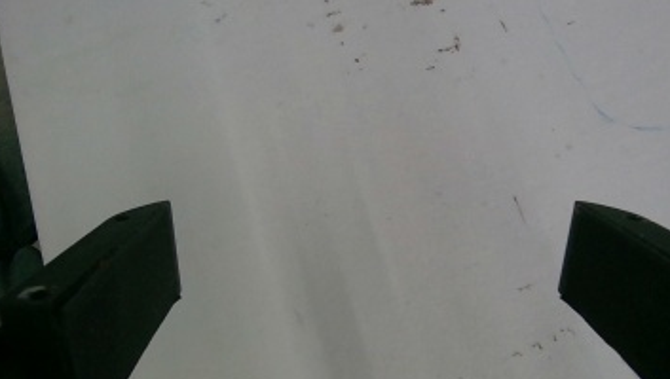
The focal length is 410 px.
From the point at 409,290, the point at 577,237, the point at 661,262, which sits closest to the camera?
the point at 661,262

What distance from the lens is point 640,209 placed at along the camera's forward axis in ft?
0.698

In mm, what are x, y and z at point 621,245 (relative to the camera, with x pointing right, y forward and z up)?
(55, 79, -11)

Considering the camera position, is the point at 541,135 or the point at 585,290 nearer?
the point at 585,290

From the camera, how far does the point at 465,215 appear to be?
211 millimetres

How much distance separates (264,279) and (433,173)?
0.102 m

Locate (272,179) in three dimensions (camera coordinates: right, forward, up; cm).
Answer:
(-3.2, 21.4, 0.5)

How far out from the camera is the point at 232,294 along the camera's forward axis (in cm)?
20.1

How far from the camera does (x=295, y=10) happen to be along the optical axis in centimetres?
23.7

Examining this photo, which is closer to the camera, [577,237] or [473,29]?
[577,237]

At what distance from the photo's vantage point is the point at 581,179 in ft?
0.709

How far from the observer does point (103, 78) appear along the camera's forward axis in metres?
0.226

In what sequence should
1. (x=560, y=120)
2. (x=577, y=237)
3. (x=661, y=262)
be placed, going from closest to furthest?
(x=661, y=262), (x=577, y=237), (x=560, y=120)

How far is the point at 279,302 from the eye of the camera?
20.0 centimetres

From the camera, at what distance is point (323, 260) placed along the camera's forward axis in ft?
0.672

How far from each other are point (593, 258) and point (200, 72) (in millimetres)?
206

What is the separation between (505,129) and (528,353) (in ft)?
0.372

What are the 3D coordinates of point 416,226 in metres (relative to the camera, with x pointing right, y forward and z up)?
(0.041, 0.209, -0.019)

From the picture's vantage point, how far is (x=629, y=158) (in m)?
0.219

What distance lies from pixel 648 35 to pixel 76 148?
0.324 metres

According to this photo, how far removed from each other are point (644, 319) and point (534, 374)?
0.139 meters

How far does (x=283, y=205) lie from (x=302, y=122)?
46 millimetres

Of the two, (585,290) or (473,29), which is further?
(473,29)
